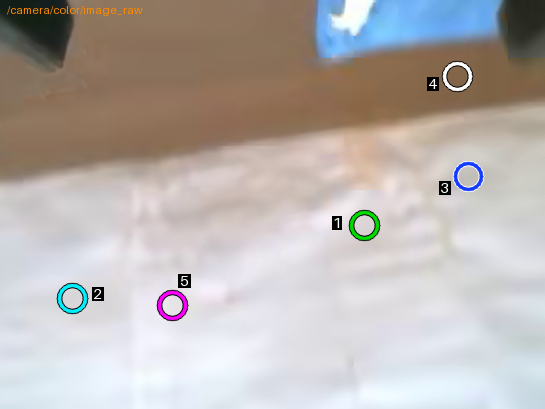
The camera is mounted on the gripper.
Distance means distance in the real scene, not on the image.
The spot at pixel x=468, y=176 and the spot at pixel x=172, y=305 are 49.9 centimetres apart.
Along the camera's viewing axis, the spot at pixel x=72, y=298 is 68.6 centimetres out.
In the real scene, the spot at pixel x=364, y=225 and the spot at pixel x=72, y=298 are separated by 45.5 centimetres, point to point.
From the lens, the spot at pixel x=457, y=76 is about 65.5 centimetres away.
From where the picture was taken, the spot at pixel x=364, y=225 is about 68.3 centimetres away.
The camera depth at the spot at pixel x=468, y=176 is 69.6 centimetres.
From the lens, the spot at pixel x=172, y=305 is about 66.6 centimetres away.
